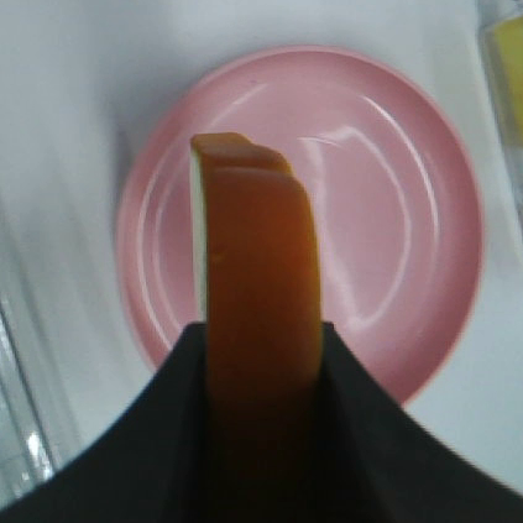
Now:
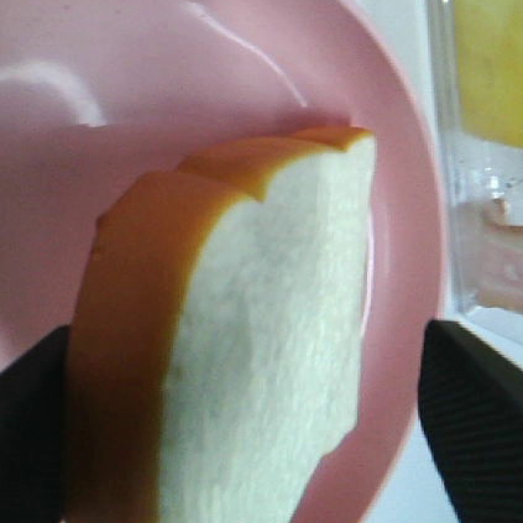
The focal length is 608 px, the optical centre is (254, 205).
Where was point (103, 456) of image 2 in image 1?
moved
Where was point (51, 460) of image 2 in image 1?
on the gripper
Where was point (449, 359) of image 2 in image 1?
on the gripper
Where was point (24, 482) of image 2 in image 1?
on the gripper
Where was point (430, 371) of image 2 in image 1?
on the gripper
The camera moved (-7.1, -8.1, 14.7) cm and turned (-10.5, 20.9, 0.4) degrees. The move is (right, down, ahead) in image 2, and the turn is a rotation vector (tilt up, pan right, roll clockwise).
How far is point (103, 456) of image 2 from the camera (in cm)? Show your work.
Match in image 1: it moved, so can't triangulate
Depth by eye ≈ 8.8 cm
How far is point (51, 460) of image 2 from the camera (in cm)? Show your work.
Match in image 1: it moves with the camera, so can't triangulate
Depth by eye ≈ 9.8 cm
